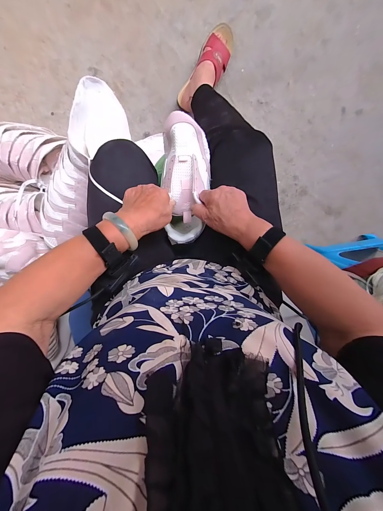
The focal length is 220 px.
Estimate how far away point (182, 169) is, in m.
0.379
